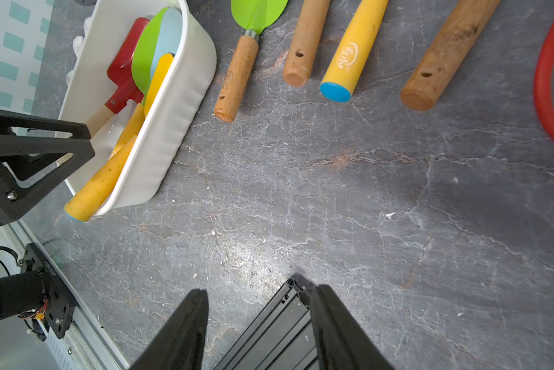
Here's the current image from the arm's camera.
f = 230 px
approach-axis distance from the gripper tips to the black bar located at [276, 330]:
0.058 m
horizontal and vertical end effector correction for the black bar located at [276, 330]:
0.014 m to the right; 0.111 m down
